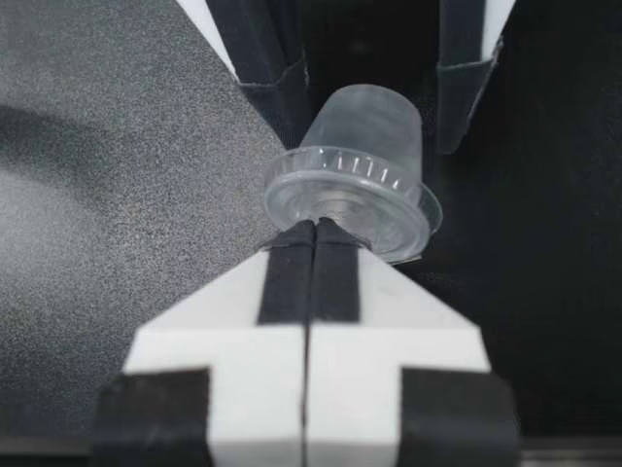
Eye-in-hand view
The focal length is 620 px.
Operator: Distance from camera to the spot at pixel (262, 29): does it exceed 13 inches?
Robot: No
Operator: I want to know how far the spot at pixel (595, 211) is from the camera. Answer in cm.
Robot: 16.3 centimeters
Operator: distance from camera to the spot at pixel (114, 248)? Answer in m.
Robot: 0.215 meters
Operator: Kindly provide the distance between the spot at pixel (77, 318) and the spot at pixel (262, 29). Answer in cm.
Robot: 12.8 centimeters
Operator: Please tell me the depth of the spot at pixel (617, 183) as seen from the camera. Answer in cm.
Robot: 16.2 centimeters
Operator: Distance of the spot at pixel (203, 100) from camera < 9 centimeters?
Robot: No
